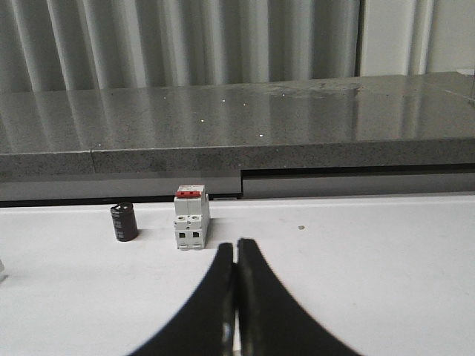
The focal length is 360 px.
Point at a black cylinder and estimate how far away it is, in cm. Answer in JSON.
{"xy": [122, 213], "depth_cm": 48.3}
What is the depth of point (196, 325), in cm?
7.0
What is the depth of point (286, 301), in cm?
7.9
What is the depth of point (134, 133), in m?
0.633
